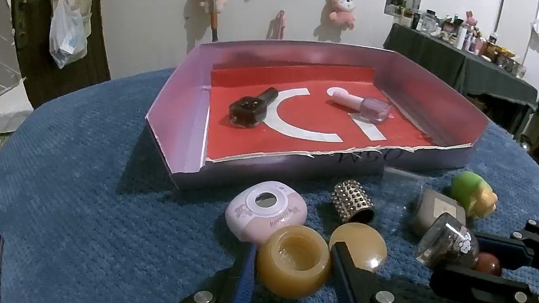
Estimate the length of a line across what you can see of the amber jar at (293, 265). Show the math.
Real size ≈ 3.4 cm
Edges: (293, 225), (293, 299)
Size in pixels = 299 - 225 = 74 px
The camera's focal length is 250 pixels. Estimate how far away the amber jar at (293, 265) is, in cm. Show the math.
Depth = focal length * real size / size in pixels = 250 * 3.4 / 74 = 11.5 cm
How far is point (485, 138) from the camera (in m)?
0.313
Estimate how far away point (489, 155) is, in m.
0.277
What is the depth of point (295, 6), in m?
1.174
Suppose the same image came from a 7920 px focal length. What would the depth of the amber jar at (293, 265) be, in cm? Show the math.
Depth = focal length * real size / size in pixels = 7920 * 3.4 / 74 = 363.9 cm
